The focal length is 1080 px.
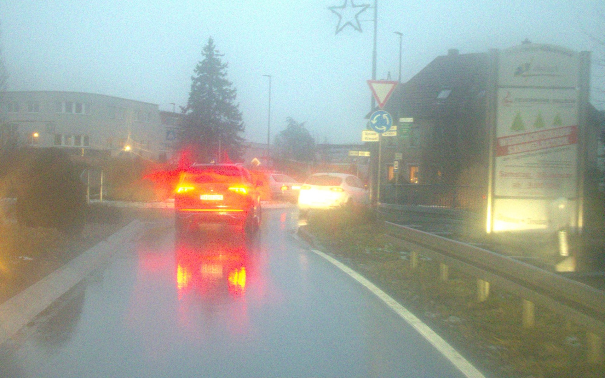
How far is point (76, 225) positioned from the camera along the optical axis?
64.2 feet

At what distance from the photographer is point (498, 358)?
8.87 meters

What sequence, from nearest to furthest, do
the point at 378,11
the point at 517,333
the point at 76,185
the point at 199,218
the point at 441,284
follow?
the point at 517,333, the point at 441,284, the point at 76,185, the point at 199,218, the point at 378,11

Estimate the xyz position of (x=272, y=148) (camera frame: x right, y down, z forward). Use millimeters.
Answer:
(-1988, -2606, 76977)

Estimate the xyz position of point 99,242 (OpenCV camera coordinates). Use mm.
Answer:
(-3710, 1047, 19923)

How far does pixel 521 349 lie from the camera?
9.38 metres

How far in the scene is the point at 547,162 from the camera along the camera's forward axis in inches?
503

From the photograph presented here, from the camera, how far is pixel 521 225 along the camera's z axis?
1279cm

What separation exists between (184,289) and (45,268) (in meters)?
9.68

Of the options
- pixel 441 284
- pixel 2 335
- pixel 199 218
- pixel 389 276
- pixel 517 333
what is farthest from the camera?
pixel 199 218

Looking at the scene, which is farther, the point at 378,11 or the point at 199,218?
the point at 378,11

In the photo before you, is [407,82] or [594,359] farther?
[407,82]

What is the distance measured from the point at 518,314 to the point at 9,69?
6.04 m

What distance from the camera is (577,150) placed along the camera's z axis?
12730 millimetres

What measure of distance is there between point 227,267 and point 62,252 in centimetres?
774

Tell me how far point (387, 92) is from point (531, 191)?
1508cm

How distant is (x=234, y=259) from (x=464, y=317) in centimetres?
1366

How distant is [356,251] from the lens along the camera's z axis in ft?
66.3

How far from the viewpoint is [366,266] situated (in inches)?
677

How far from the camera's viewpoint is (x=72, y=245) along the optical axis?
1771 centimetres

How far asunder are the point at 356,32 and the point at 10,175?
1670cm

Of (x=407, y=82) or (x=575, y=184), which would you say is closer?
(x=575, y=184)

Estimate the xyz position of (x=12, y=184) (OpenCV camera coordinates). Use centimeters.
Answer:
(-314, -1, 1175)
